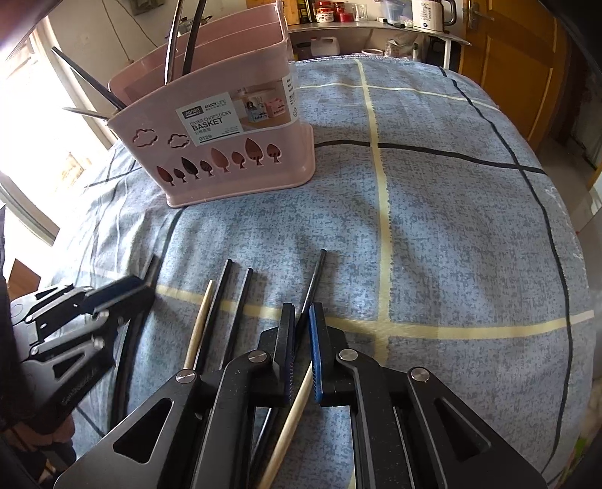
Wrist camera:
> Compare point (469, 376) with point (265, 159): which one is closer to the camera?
That's point (469, 376).
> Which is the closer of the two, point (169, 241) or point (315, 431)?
Point (315, 431) is nearer the lens.
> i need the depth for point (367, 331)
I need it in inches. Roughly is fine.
Roughly 5 in from the viewpoint.
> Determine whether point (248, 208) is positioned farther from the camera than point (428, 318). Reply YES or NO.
YES
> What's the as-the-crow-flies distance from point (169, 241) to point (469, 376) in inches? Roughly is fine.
Around 9 in, point to point.
